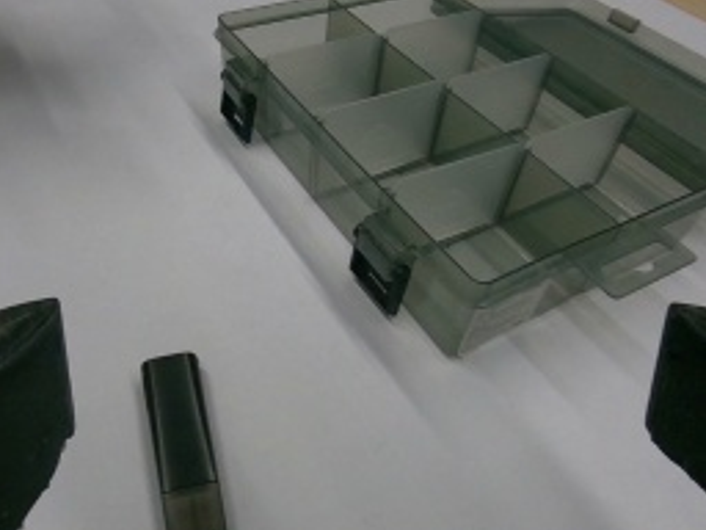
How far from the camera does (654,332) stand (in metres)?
0.234

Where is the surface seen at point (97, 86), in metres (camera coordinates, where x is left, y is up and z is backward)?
(0.135, 0.094, -0.310)

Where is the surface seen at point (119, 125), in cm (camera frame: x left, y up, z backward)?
(11.5, 6.9, -28.9)

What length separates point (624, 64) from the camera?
374 millimetres

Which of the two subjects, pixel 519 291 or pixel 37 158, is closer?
pixel 519 291

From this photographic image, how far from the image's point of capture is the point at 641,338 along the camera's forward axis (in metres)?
0.231

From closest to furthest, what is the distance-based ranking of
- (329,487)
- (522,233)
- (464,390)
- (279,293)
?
(329,487)
(464,390)
(279,293)
(522,233)

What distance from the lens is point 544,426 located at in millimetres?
200

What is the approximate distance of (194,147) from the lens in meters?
0.282

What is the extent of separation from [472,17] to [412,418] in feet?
0.703

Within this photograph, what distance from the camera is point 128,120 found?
0.958ft

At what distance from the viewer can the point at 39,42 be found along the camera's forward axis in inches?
13.23

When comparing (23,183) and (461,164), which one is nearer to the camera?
(461,164)

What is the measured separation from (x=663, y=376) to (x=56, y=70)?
0.331 meters

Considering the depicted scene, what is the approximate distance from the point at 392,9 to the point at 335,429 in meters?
0.246

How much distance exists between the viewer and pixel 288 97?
24.4 centimetres

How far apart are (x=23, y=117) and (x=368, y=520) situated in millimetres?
250

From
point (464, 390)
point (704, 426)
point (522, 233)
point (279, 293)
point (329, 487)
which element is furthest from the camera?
point (522, 233)

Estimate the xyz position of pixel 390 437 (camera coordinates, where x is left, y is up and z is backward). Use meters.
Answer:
(-0.012, -0.055, -0.191)

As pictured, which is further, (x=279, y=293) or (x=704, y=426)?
(x=279, y=293)

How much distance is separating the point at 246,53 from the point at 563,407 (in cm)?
19.5

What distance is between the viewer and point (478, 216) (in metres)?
0.252

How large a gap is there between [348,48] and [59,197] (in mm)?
147
